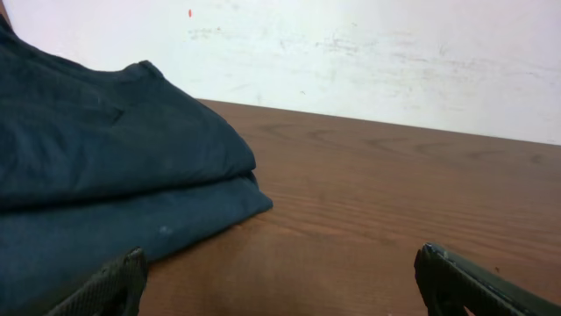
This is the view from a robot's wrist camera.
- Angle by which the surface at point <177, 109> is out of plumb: 88°
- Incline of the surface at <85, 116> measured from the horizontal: 34°
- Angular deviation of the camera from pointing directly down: 57°
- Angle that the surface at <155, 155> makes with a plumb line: 52°
